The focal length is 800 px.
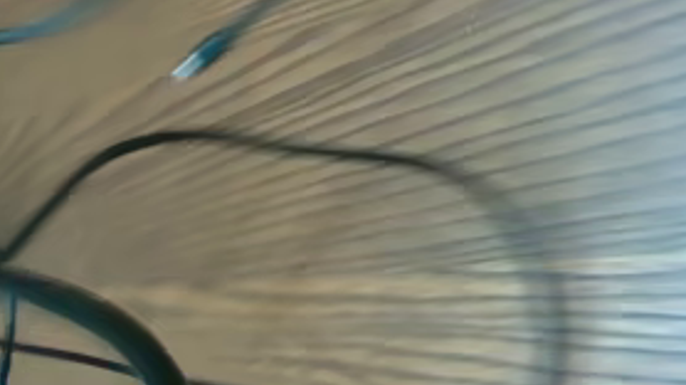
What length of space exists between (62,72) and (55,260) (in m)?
0.12

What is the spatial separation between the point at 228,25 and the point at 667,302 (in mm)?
247

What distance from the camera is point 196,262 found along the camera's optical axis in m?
0.43

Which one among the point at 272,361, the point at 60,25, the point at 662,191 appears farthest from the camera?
the point at 60,25

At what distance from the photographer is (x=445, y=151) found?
353mm

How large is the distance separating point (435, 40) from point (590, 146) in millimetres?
80

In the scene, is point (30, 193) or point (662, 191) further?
point (30, 193)

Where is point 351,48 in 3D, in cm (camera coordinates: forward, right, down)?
(38.0, 0.3, -6.8)

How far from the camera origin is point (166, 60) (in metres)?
0.45

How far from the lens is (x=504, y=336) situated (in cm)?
33.7

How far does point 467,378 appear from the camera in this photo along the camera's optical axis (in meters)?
0.34

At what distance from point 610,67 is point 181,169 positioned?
228mm

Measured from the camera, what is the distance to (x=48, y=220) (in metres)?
0.51

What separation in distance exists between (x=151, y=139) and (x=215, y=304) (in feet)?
0.34

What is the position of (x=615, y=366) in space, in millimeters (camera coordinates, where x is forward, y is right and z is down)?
(314, 98, 63)

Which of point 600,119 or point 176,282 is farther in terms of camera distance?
point 176,282

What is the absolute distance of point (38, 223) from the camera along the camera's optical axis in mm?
511

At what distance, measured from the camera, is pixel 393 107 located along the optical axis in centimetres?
36.7

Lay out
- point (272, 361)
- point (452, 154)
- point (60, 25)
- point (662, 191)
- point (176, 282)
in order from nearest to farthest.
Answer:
1. point (662, 191)
2. point (452, 154)
3. point (272, 361)
4. point (176, 282)
5. point (60, 25)

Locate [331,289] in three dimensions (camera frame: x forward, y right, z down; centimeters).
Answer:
(38.3, -0.7, 4.6)

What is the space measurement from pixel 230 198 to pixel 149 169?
6.5 centimetres

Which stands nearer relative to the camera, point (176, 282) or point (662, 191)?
point (662, 191)

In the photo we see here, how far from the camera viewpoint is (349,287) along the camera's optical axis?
378mm
